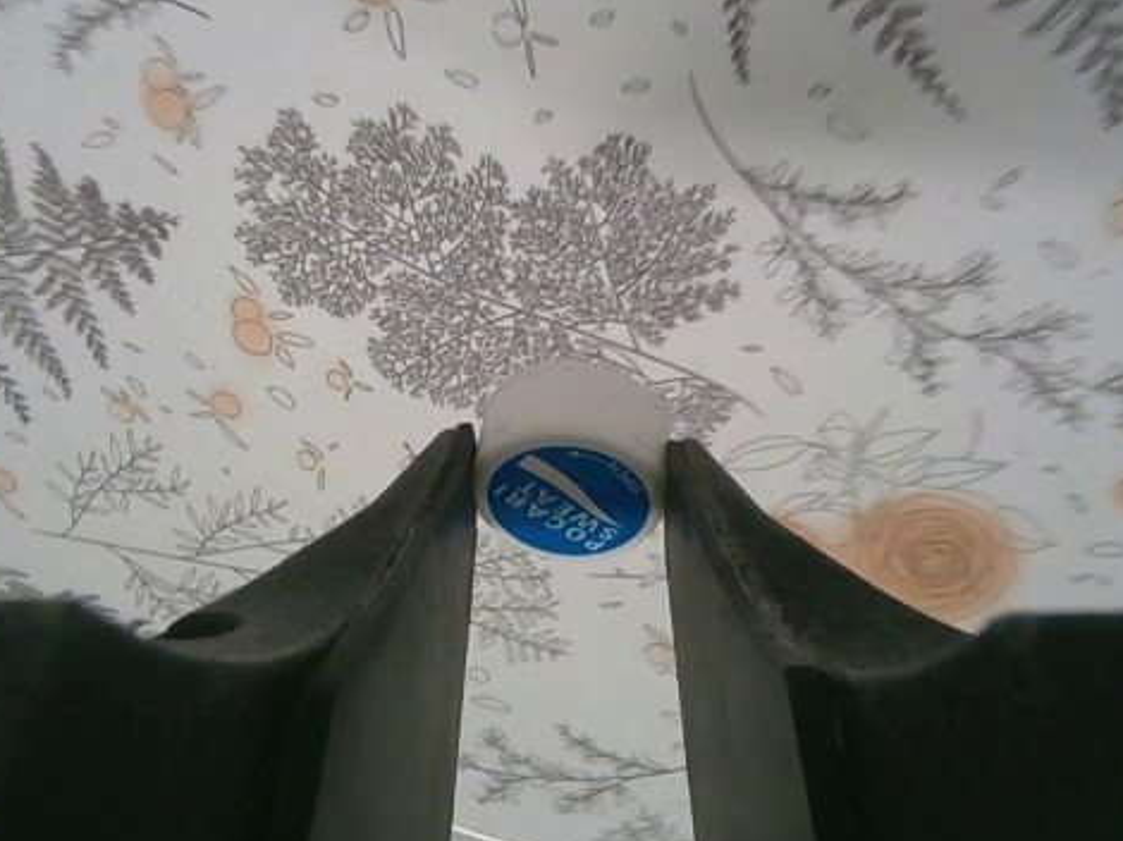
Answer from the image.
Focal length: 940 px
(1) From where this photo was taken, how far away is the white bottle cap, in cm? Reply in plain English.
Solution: It's about 13.3 cm away.
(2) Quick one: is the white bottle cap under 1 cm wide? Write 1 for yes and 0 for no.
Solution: 0
